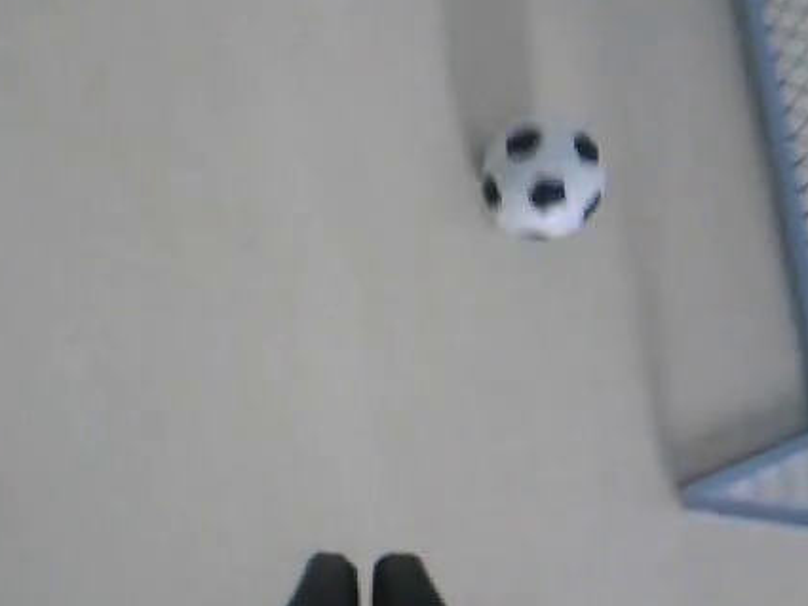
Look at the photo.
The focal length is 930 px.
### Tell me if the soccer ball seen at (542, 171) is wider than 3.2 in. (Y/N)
N.

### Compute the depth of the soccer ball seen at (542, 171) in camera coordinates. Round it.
28 cm.

